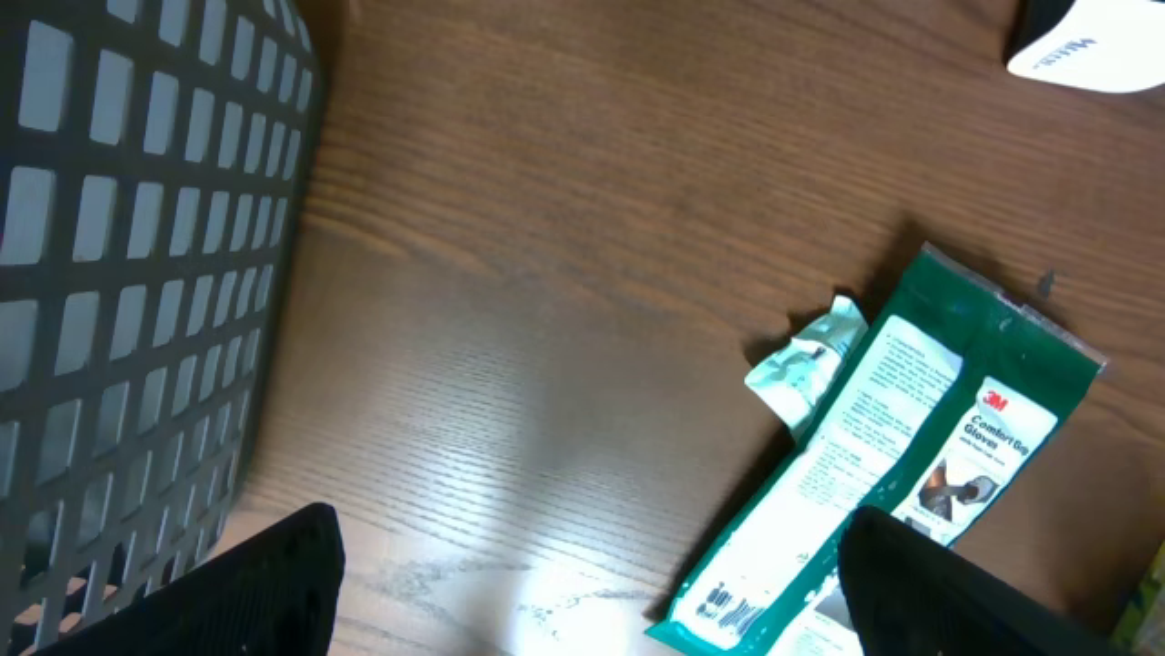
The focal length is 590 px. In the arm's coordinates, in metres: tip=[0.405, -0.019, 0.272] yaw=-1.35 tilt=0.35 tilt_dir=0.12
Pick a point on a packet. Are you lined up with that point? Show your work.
Packet: at (790, 379)
Spot straight below the gripper: (568, 333)
Gap right in the picture ≈ 0.135 m
Gap up in the picture ≈ -0.025 m
Picture right, in the arm's axes = (cos(yaw), sin(yaw)) = (cos(-1.35), sin(-1.35)) = (0.219, -0.976)
Picture up, in the arm's axes = (-sin(yaw), cos(yaw)) = (0.976, 0.219)
Move = gap right × picture right + gap up × picture up = 0.135 × (0.219, -0.976) + (-0.025) × (0.976, 0.219) = (0.005, -0.137) m
New position = tip + move = (0.405, -0.019) + (0.005, -0.137) = (0.410, -0.156) m
Distance to move = √(0.005² + (-0.137)²) = 0.137 m
Lined up (within 0.02 m)? 0.137 ≥ 0.02, so no
